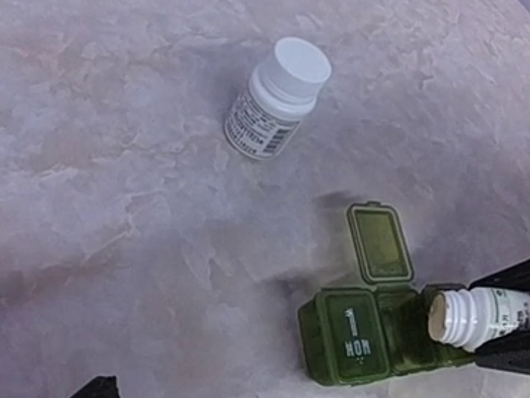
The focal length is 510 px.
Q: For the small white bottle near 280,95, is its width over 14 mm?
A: yes
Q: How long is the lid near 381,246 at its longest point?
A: 40 mm
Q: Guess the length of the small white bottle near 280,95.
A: 63 mm
